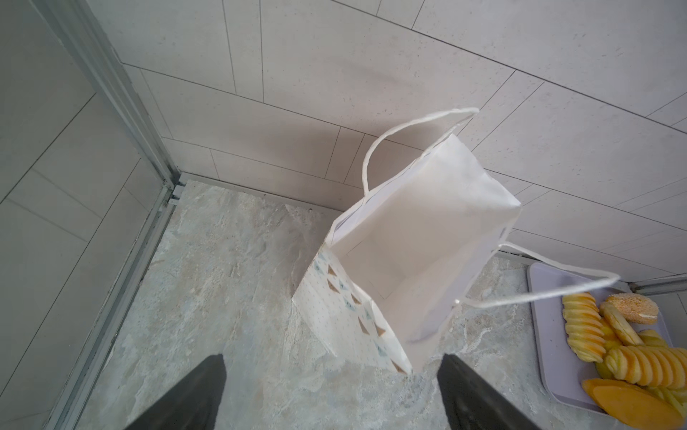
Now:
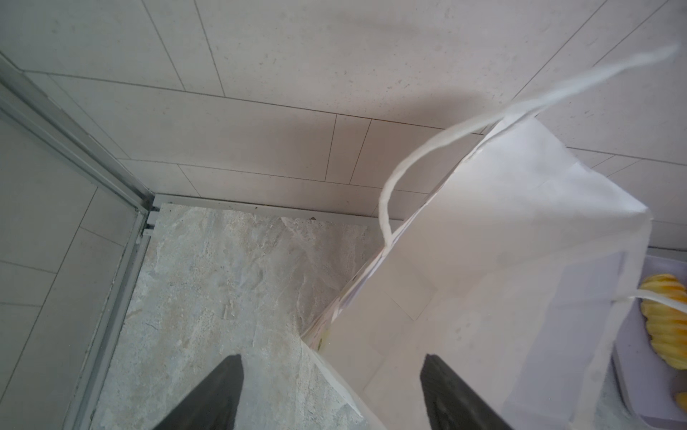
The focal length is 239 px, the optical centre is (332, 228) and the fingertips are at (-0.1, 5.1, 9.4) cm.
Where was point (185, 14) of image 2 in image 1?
[253, 48]
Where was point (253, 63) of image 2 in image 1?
[289, 84]
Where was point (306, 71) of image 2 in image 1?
[324, 94]
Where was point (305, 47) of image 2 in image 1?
[325, 79]
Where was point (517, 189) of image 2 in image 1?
[452, 188]
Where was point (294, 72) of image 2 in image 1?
[316, 94]
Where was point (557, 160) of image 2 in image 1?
[475, 170]
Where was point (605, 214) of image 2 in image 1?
[501, 207]
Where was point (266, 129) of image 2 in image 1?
[287, 131]
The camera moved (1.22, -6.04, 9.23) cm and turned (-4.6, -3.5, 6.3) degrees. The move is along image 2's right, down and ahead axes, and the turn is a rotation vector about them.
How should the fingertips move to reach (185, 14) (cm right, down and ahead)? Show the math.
In image 1: (253, 48)
Lens distortion: small
With the camera's turn undone = (253, 48) rotated by (4.6, 3.5, -6.3) degrees = (243, 30)
Parallax in x = 243 - 185 = 58 px
Pixels from centre = 243 - 332 = -89 px
Depth = (focal length × move right - pixels from centre × move ahead) / parallax = (239 × 1.22 - (-89) × 9.23) / 58 = (291.58 - (-821.47)) / 58 = 1113.05 / 58 = 19.2 cm
Right of the camera ≈ -11.8 cm
Down from the camera ≈ -16.1 cm
From the fingertips = (right, down, depth) - fingertips = (-11.8, -16.1, 19.2) - (-0.1, 5.1, 9.4) = (-11.7, -21.2, 9.8) cm
Between the fingers? no
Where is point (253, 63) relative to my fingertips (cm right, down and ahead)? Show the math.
In image 1: (289, 84)
Lens distortion: small
With the camera's turn undone = (289, 84) rotated by (4.6, 3.5, -6.3) degrees = (285, 64)
Parallax in x = 285 - 253 = 32 px
Pixels from centre = 285 - 332 = -47 px
Depth = (focal length × move right - pixels from centre × move ahead) / parallax = (239 × 1.22 - (-47) × 9.23) / 32 = (291.58 - (-433.81)) / 32 = 725.39 / 32 = 22.7 cm
Right of the camera ≈ -7.5 cm
Down from the camera ≈ -14.6 cm
From the fingertips = (right, down, depth) - fingertips = (-7.5, -14.6, 22.7) - (-0.1, 5.1, 9.4) = (-7.4, -19.7, 13.3) cm
Between the fingers? no
